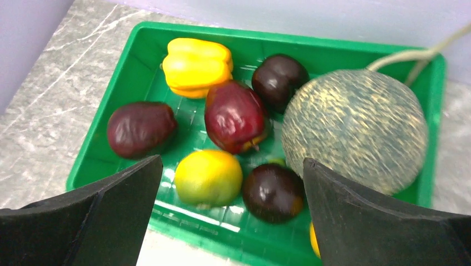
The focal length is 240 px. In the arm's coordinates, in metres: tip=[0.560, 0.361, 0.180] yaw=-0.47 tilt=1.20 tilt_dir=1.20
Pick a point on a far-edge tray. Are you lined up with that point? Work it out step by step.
Far-edge tray: at (150, 77)
Where the gripper would land, going straight down: (261, 180)
Offset right in the image ≈ -0.171 m
Offset up in the image ≈ 0.163 m
Image right, in the arm's axes = (cos(yaw), sin(yaw)) = (cos(-0.47), sin(-0.47)) = (0.892, -0.453)
Image up, in the arm's axes = (-sin(yaw), cos(yaw)) = (0.453, 0.892)
Move = offset right × image right + offset up × image up = -0.171 × (0.892, -0.453) + 0.163 × (0.453, 0.892) = (-0.079, 0.223) m
Goal = tip + move = (0.560, 0.361) + (-0.079, 0.223) = (0.481, 0.584) m
Distance to move = √((-0.079)² + 0.223²) = 0.237 m
Lined up (within 0.02 m)? 0.237 ≥ 0.02, so no
